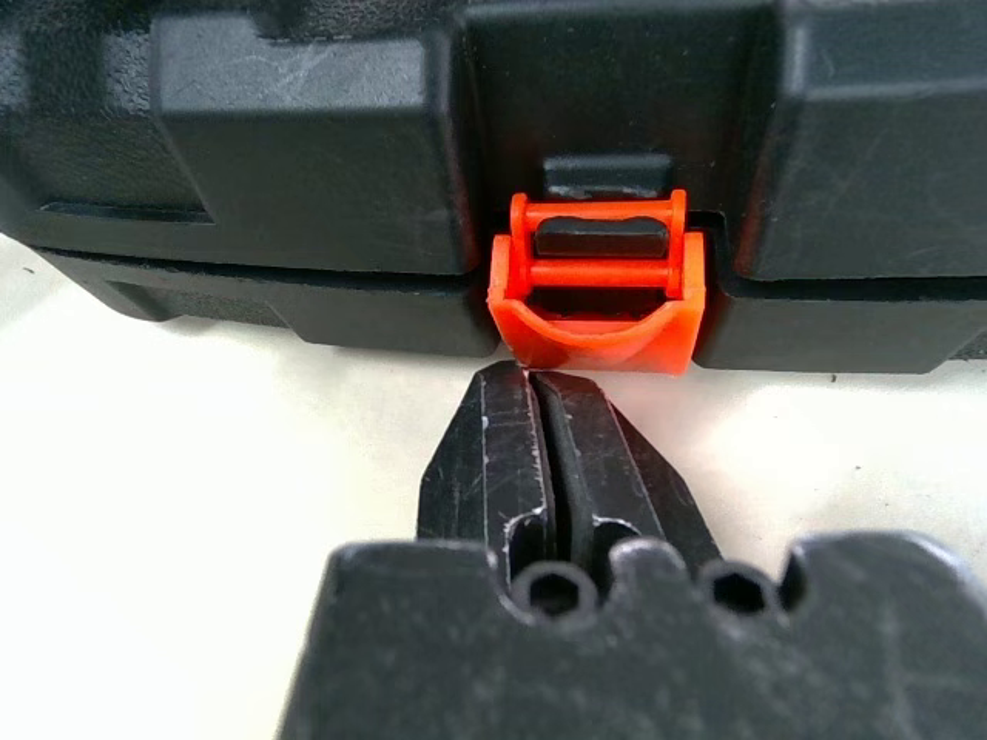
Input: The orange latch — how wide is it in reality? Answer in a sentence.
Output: A gripper closing on the orange latch needs an opening of about 2.6cm.
